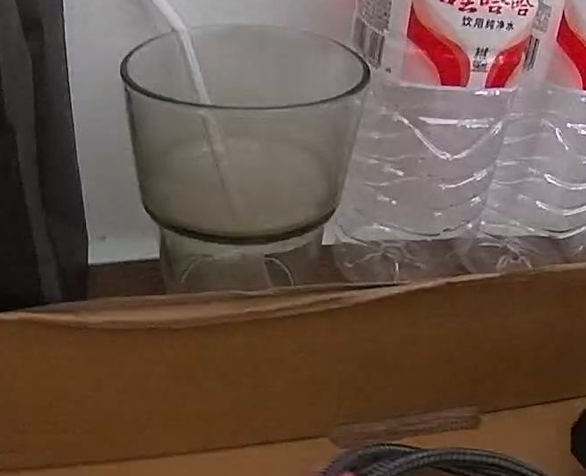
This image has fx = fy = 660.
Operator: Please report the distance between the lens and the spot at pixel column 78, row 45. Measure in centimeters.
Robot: 25.1 cm
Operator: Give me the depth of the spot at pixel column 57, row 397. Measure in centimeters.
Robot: 18.8 cm
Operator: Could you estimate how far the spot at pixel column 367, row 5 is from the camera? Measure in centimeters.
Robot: 23.6 cm
